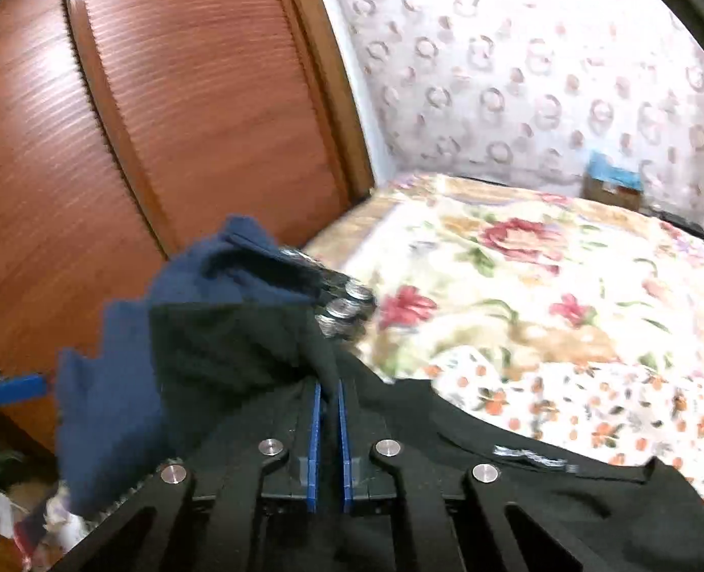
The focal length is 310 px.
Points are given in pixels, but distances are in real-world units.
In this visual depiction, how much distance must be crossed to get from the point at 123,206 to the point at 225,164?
276 millimetres

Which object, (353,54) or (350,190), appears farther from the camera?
(353,54)

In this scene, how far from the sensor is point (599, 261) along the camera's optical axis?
63.4 centimetres

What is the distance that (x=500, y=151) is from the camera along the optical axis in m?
1.524

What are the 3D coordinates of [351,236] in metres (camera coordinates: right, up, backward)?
(0.000, 0.135, -0.858)

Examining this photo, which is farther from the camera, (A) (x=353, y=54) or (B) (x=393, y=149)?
(B) (x=393, y=149)

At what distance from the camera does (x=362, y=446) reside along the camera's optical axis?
0.077m

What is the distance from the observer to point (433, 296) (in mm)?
630

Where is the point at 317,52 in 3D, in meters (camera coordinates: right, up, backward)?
(-0.095, 0.754, -0.801)

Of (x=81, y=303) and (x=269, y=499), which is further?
(x=81, y=303)

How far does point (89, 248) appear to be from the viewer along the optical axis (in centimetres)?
48.6

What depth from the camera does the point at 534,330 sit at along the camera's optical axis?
1.687 ft

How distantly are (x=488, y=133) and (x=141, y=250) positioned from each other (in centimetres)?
172.6

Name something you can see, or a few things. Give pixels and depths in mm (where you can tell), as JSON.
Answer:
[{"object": "bed", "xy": [560, 291], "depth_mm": 582}, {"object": "black shirt", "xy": [509, 479]}]

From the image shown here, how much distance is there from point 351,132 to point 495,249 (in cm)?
65.7

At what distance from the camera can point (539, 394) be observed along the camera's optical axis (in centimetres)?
39.9

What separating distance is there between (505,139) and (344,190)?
42.46 inches

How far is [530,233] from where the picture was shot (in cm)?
77.5
